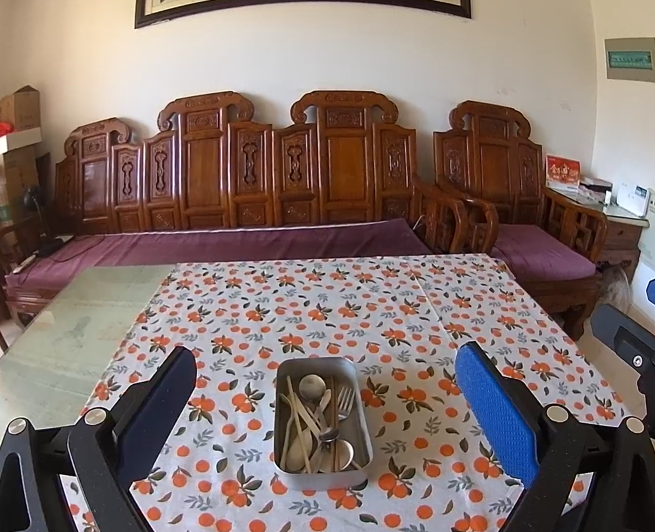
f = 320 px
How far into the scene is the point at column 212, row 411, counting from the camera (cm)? 45.7 cm
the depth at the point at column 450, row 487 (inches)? 13.1 in
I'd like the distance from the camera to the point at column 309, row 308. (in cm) 72.9 cm
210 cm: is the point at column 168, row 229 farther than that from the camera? No
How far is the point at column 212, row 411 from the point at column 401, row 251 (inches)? 37.9 in
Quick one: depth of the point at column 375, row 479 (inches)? 14.1 in
